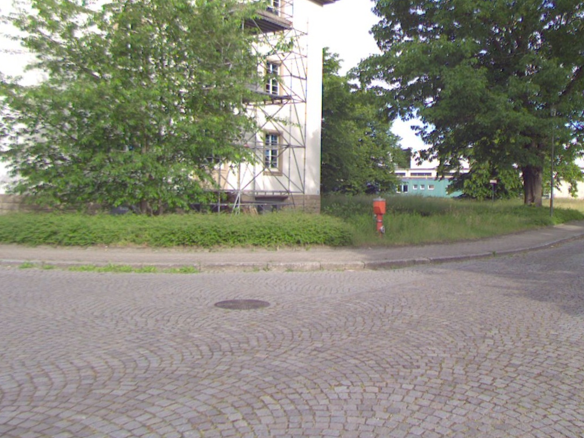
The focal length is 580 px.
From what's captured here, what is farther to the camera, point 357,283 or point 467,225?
point 467,225

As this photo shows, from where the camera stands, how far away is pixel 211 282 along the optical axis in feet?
31.9

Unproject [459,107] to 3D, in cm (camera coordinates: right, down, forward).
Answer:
(665, -426, 2214)

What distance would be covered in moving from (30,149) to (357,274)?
412 inches

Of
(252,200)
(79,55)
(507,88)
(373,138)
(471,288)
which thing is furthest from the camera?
(373,138)

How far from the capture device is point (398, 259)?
42.1 ft

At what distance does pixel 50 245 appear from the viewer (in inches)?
556

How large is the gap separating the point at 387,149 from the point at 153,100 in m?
47.5

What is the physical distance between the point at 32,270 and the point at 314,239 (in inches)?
238

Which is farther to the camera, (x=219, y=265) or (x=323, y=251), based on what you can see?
(x=323, y=251)

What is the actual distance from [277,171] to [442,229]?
551 inches

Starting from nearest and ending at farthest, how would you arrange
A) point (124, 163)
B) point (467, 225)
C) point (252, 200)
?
point (124, 163) < point (467, 225) < point (252, 200)

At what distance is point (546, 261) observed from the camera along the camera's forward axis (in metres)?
12.2

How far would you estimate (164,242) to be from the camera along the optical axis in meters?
13.7

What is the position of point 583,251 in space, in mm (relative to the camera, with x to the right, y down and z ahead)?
(7586, 818, 14337)

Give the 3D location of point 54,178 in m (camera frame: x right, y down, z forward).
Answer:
(-6.29, -1.06, 16.10)

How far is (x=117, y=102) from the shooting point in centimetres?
1519

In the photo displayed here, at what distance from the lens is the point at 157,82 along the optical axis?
15245 mm

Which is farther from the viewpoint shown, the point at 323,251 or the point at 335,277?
the point at 323,251

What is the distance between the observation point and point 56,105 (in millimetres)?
15563

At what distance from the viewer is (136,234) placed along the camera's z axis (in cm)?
1397

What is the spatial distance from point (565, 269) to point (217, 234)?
769cm

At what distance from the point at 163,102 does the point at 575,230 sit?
16.2 meters
